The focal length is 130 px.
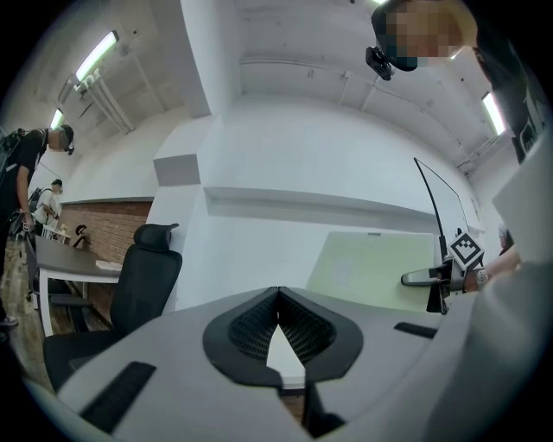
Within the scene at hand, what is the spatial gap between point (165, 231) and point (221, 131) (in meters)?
0.973

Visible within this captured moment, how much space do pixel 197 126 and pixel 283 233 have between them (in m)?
1.113

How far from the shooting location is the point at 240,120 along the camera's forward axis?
3.644ft

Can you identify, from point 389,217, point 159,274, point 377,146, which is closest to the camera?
point 159,274

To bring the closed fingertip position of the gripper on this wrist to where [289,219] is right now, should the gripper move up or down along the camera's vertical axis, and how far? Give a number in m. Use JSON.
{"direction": "up", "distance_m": 0.064}

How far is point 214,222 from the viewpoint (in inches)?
36.24

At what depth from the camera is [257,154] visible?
37.12 inches

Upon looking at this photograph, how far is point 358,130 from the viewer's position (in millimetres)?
1162

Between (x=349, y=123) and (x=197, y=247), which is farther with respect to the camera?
(x=349, y=123)

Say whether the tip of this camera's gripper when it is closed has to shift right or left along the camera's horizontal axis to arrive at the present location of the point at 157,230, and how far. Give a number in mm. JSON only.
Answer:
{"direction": "left", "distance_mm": 662}

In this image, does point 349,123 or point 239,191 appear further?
point 349,123

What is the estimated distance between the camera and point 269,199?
962 mm

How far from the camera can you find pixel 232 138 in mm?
1005

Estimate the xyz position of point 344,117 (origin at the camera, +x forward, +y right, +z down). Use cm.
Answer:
(124.1, 82.3, -126.8)

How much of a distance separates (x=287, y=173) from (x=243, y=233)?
524 mm

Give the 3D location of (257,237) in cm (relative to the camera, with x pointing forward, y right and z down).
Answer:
(89.5, -13.2, 11.6)

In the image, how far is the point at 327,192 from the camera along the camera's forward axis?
2.790 ft

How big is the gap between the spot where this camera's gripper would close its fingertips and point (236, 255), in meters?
0.814

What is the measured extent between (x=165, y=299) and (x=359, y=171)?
1478 millimetres

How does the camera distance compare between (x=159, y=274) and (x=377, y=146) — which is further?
(x=377, y=146)

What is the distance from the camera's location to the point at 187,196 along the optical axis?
77.5 centimetres

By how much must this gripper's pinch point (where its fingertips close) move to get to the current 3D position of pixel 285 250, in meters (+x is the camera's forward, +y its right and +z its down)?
(0.763, 0.051, 0.149)

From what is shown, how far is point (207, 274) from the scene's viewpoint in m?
0.795

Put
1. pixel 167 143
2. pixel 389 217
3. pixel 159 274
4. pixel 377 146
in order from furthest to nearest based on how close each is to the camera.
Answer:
pixel 377 146, pixel 389 217, pixel 167 143, pixel 159 274

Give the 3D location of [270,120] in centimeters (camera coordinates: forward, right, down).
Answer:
(111.7, -6.1, -101.5)

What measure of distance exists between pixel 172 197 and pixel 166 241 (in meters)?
0.422

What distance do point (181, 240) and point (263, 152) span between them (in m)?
0.850
